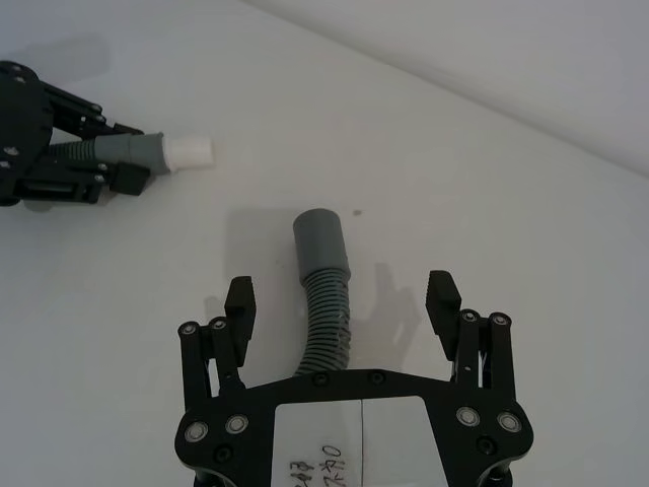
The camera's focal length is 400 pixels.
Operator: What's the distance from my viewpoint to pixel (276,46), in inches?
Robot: Depth: 12.3 inches.
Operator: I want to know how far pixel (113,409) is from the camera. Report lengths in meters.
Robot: I'd say 0.178 meters.
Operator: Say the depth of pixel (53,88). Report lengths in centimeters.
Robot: The depth is 21.9 centimeters.
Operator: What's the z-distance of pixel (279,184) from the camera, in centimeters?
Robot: It's about 24.8 centimeters away.
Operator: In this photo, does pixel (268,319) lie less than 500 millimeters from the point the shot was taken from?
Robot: Yes.
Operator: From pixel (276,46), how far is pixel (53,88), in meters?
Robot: Roughly 0.162 meters.
